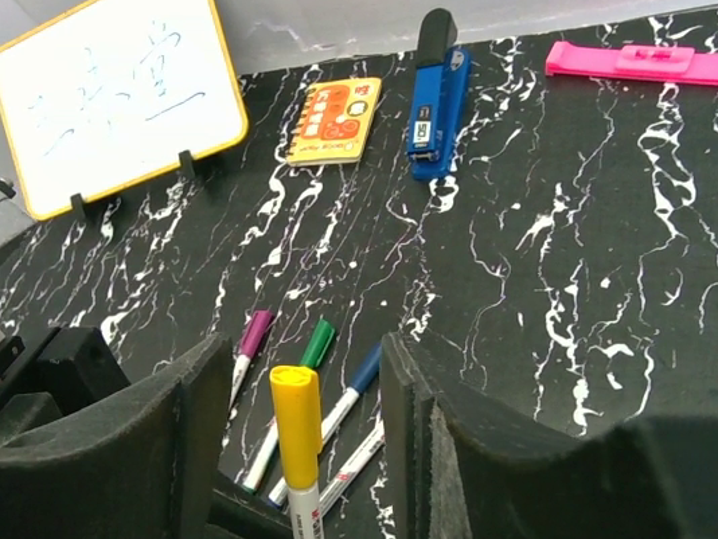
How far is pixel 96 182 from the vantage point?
581 millimetres

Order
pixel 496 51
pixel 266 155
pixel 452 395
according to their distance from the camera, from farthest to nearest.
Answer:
pixel 266 155, pixel 496 51, pixel 452 395

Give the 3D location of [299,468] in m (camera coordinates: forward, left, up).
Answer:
(0.155, 0.018, -0.059)

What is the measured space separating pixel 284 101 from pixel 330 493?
1.378 feet

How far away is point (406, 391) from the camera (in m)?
0.099

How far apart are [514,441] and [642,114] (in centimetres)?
41.7

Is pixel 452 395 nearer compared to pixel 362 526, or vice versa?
pixel 452 395

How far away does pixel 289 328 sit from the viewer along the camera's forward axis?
43.0cm

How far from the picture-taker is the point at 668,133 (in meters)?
0.396

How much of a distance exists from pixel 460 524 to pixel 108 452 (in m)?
0.043

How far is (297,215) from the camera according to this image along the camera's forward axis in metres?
0.492

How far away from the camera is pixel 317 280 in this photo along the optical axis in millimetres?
445

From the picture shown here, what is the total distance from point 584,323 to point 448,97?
228 mm

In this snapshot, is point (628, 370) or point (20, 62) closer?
point (628, 370)

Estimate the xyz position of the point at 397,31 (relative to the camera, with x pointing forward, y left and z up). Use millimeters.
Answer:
(563, -40, 250)

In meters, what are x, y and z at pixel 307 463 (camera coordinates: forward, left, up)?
(0.155, 0.015, -0.058)

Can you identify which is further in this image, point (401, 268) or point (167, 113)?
point (167, 113)

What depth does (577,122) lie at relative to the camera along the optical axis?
0.430 m

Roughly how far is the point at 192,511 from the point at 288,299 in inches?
13.82

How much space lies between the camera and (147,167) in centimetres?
56.5

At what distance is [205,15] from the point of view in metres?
0.544

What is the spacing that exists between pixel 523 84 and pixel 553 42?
5.3cm

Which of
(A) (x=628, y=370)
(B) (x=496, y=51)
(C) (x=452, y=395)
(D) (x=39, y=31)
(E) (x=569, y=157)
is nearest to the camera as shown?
(C) (x=452, y=395)
